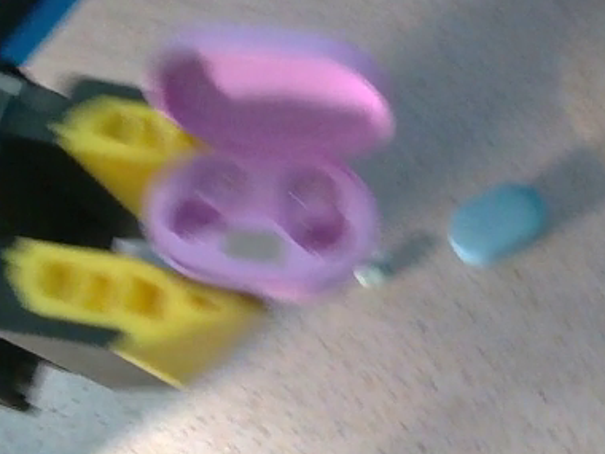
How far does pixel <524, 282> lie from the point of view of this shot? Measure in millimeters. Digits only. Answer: 377
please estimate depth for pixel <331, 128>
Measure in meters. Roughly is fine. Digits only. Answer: 0.17
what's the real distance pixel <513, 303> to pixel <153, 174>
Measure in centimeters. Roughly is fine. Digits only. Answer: 26
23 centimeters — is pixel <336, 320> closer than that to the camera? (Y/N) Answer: N
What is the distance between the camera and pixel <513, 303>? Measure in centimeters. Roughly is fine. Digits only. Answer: 37
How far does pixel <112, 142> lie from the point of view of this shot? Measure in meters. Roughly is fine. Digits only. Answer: 0.18
